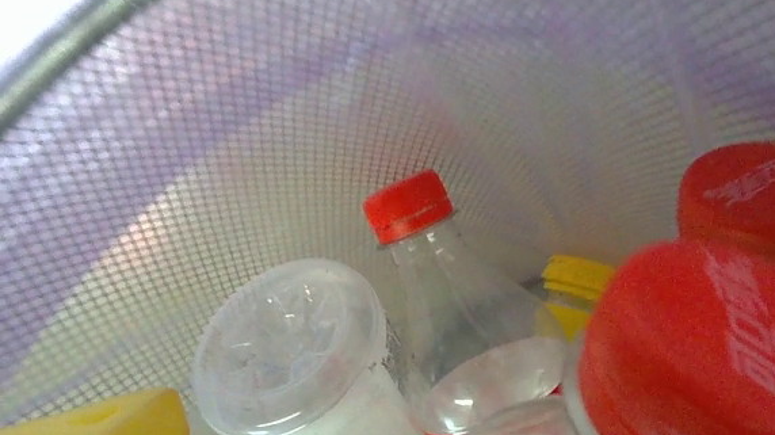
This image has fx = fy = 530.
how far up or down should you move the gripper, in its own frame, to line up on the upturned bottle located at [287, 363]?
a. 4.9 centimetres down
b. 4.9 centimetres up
a
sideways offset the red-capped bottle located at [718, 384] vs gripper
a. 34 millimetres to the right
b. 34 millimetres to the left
a
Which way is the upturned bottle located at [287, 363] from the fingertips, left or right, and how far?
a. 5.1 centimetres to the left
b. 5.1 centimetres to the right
a
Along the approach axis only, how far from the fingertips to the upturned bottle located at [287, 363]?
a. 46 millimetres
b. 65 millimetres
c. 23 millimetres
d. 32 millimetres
b
